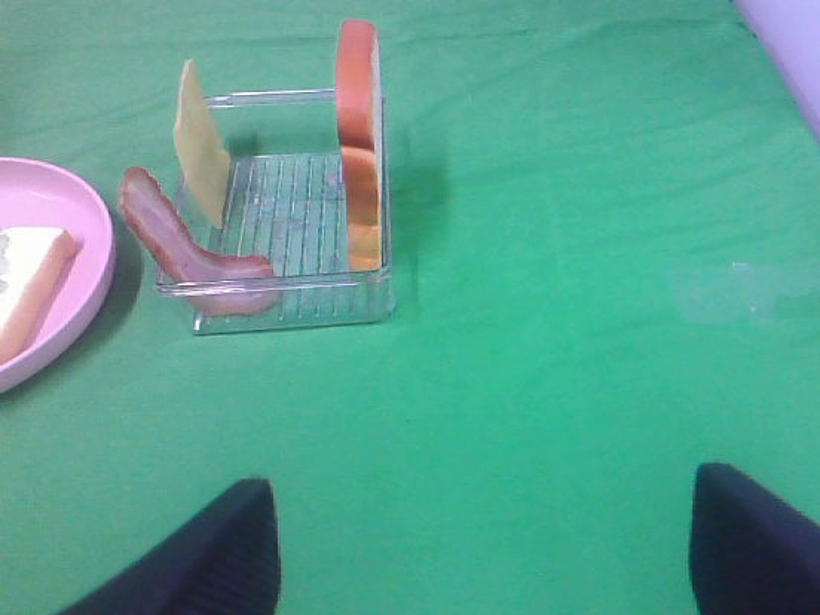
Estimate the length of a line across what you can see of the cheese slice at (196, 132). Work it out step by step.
Physical size ≈ 9.6 cm
Opposite edges: (181, 77), (222, 221)
Apparent size = √((222 - 181)² + (221 - 77)²) = 150 px
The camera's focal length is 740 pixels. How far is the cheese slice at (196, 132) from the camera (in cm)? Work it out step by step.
Distance = focal length · physical size / apparent size = 740 · 9.6 / 150 = 47.4 cm
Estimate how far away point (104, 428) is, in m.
0.413
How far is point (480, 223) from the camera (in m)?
0.521
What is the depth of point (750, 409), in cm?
42.4
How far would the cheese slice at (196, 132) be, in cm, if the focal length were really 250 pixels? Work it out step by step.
Distance = focal length · physical size / apparent size = 250 · 9.6 / 150 = 16.0 cm
